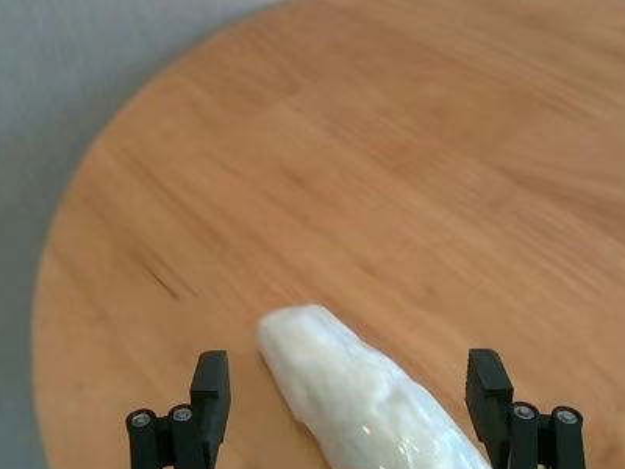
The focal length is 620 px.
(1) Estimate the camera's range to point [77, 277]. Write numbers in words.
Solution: Three hundred thirty-one millimetres
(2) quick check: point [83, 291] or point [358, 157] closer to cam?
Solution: Point [83, 291]
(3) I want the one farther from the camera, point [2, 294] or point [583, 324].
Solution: Point [2, 294]
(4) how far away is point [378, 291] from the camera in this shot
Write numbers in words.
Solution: Three hundred sixteen millimetres
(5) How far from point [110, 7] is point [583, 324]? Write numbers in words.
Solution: Three hundred ninety-six millimetres
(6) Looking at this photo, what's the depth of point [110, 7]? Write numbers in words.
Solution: Four hundred sixty-one millimetres
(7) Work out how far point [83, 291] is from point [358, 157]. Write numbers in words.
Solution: One hundred eighty millimetres
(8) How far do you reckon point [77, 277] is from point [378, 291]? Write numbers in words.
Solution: One hundred sixty-one millimetres
